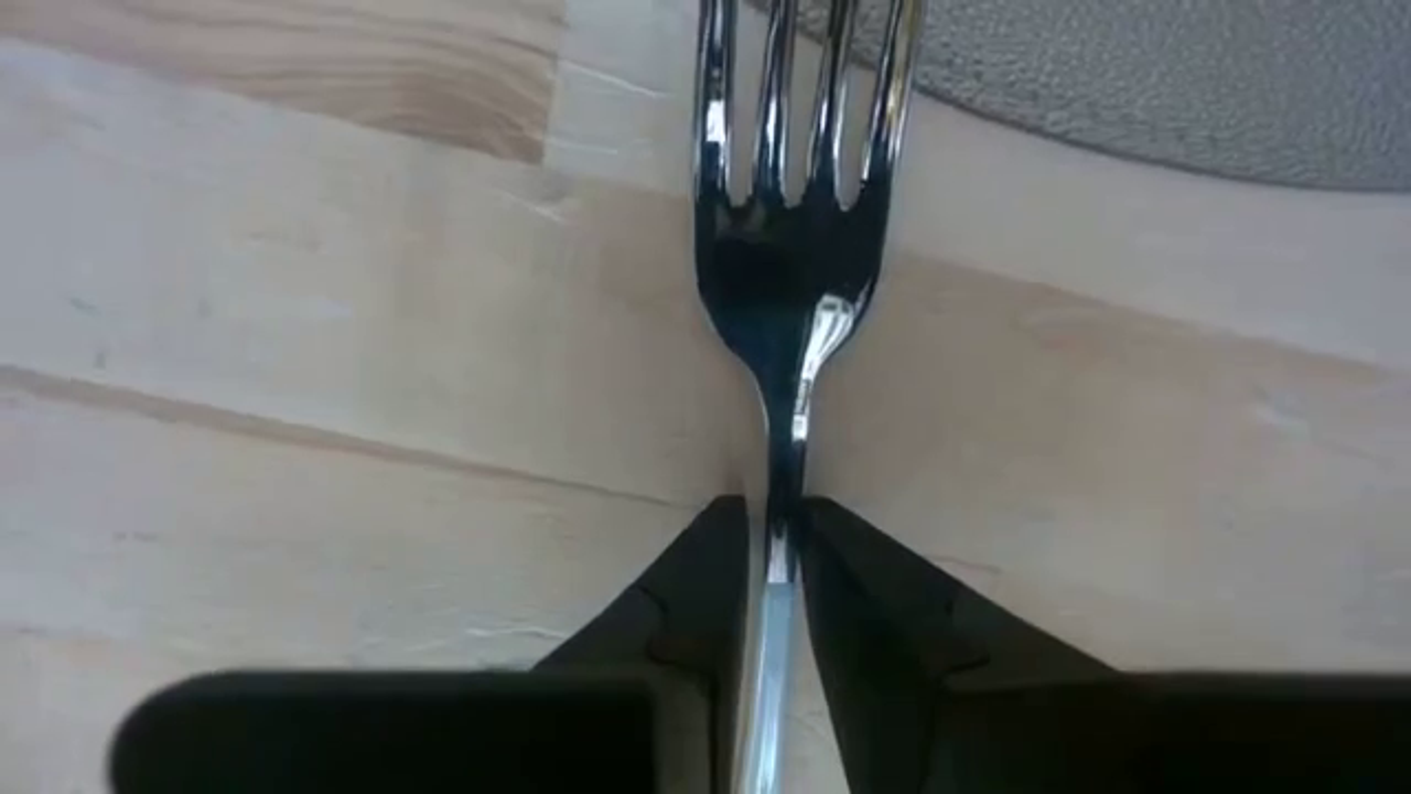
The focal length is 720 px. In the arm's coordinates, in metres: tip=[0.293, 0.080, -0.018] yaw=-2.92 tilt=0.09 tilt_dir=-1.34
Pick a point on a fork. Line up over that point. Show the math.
Fork: at (785, 250)
Where the gripper would land: (775, 522)
Offset right in the image ≈ -0.001 m
Offset up in the image ≈ 0.041 m
Image right, in the arm's axes = (cos(yaw), sin(yaw)) = (cos(-2.92), sin(-2.92)) = (-0.976, -0.220)
Image up, in the arm's axes = (-sin(yaw), cos(yaw)) = (0.220, -0.976)
Move = offset right × image right + offset up × image up = -0.001 × (-0.976, -0.220) + 0.041 × (0.220, -0.976) = (0.010, -0.040) m
Target = tip + move = (0.293, 0.080) + (0.010, -0.040) = (0.303, 0.040) m
Distance to move = √(0.010² + (-0.040)²) = 0.041 m
Lined up before the move (within 0.02 m)? 0.041 ≥ 0.02, so no
